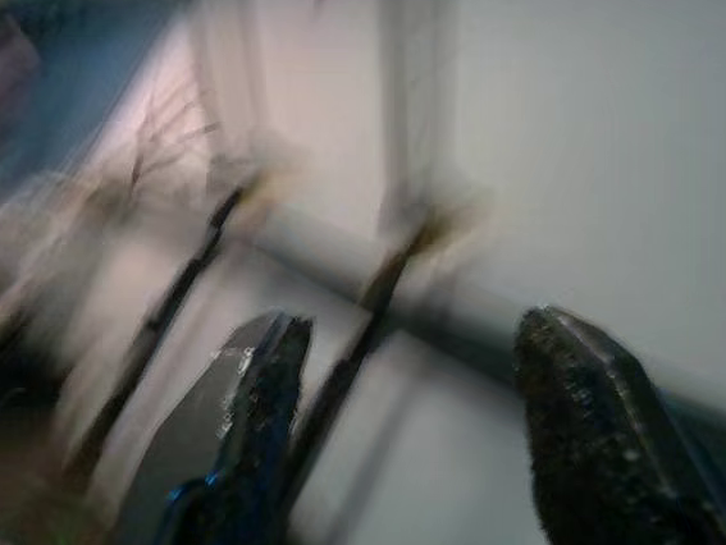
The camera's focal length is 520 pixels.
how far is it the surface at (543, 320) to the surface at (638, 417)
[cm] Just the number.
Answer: 3.4
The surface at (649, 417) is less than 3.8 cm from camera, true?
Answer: no
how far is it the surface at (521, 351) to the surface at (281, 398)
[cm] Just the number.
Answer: 5.4
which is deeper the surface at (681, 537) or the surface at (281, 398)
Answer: surface at (281, 398)
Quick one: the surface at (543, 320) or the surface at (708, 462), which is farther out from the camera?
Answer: surface at (543, 320)
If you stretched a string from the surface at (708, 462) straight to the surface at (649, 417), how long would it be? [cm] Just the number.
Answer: 0.8
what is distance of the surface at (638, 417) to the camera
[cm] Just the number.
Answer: 7.1
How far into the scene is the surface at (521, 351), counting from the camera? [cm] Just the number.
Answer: 11.4
